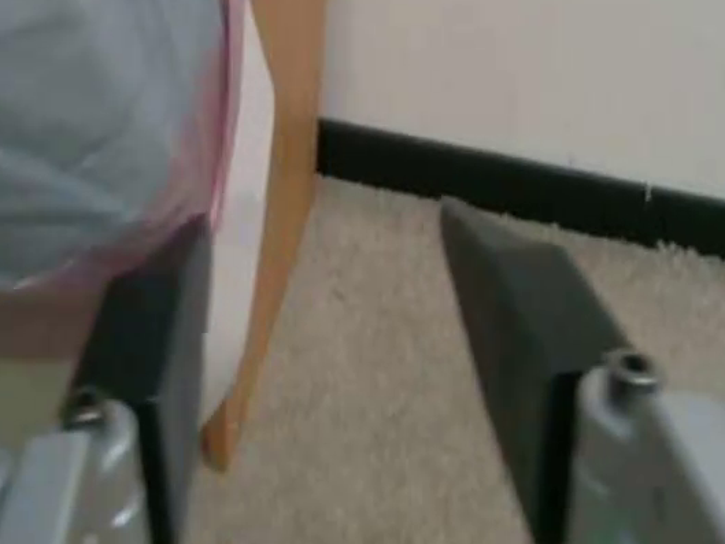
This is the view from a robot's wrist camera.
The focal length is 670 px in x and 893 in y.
Say the depth of the spot at (557, 140). Reply in plain English.
The range from the camera to the spot at (557, 140) is 76.4 cm.
Give me the depth of the spot at (302, 191). Reply in plain English.
Looking through the camera, the spot at (302, 191) is about 68.3 cm away.
Work out how far the spot at (400, 462) is from the camera's viewpoint. Reply in plain English.
The spot at (400, 462) is at a depth of 54.7 cm.
